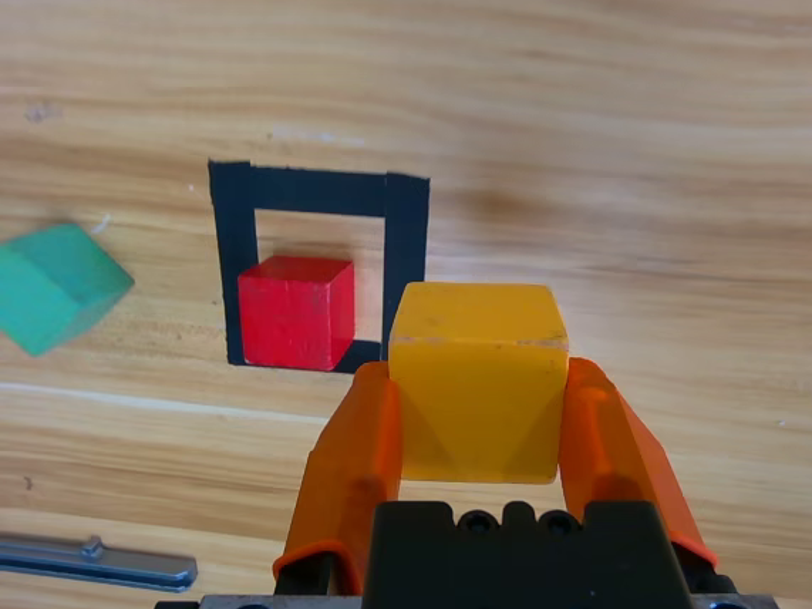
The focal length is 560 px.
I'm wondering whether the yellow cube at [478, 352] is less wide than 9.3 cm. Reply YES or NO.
YES
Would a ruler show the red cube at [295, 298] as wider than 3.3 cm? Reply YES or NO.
YES
